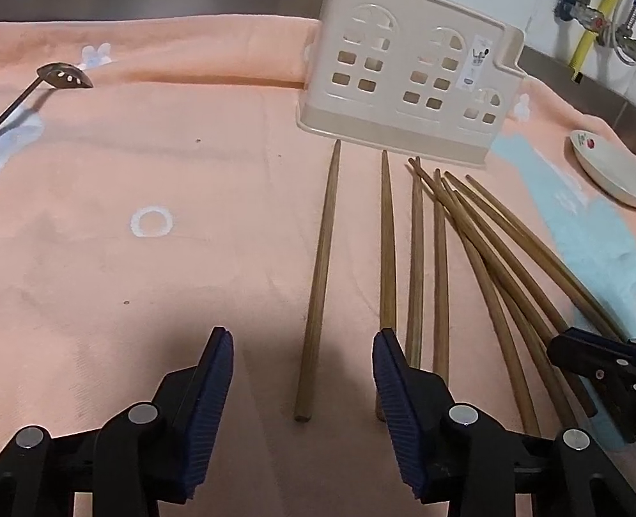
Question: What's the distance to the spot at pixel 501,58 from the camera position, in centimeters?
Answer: About 28.0 cm from the camera.

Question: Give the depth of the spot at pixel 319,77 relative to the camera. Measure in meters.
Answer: Depth: 0.298 m.

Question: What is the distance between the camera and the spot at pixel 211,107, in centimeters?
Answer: 31.9 cm from the camera.

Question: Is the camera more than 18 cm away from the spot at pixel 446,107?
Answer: Yes.

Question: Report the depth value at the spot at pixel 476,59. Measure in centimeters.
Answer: Estimated at 27.9 cm.

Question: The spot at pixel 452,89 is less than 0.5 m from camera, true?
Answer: Yes.

